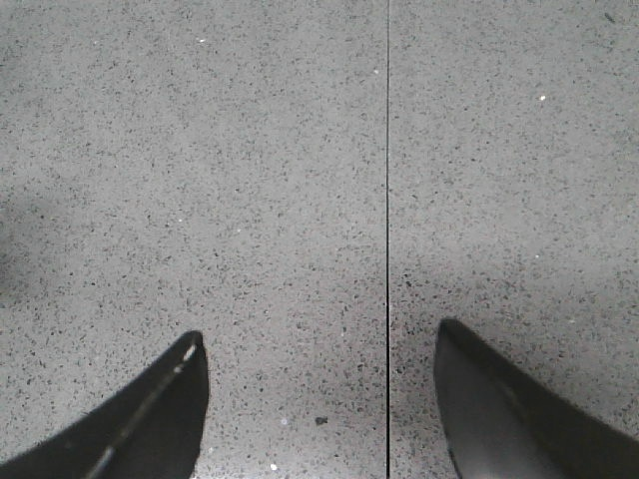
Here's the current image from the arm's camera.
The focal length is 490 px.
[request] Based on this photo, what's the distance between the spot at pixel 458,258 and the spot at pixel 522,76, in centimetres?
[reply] About 15.2 centimetres.
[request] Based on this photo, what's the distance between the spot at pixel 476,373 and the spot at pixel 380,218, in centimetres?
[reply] About 25.2 centimetres.
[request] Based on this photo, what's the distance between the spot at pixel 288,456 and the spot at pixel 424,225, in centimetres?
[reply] About 16.9 centimetres.
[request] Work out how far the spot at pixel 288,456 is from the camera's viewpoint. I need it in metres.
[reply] About 0.290 metres.
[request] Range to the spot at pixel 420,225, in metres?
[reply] It's 0.333 metres away.
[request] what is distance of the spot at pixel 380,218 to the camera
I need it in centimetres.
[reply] Approximately 33.8 centimetres.
